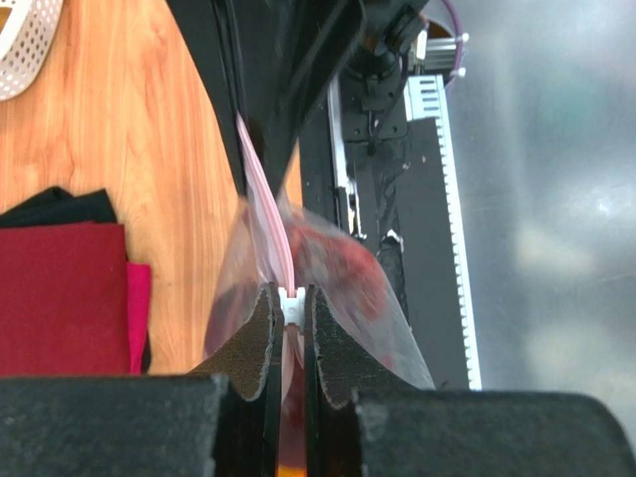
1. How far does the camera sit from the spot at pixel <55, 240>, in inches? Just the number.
16.0
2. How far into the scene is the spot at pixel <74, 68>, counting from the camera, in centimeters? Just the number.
47.3
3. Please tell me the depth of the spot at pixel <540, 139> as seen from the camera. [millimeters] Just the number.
485
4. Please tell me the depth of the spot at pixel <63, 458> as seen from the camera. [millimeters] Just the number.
29
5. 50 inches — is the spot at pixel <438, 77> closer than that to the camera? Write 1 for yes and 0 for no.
1
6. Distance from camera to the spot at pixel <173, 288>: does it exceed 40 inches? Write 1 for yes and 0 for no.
0
